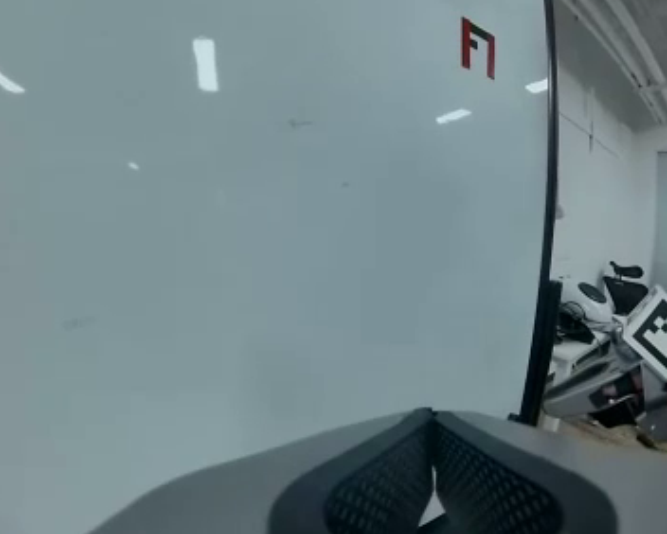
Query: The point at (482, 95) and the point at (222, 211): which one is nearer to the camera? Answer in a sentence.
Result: It looks like the point at (222, 211) is nearer.
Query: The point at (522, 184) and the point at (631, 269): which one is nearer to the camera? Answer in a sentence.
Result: It looks like the point at (522, 184) is nearer.
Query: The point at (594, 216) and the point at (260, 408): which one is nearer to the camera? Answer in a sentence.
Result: It looks like the point at (260, 408) is nearer.
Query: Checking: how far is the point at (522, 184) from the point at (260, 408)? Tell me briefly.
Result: About 32.7 cm apart.
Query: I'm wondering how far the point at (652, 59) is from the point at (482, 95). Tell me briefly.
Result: approx 279.7 cm
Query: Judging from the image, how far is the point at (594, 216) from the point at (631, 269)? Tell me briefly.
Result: 68.2 cm or so.
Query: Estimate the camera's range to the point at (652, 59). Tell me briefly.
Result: Depth: 101.6 cm.
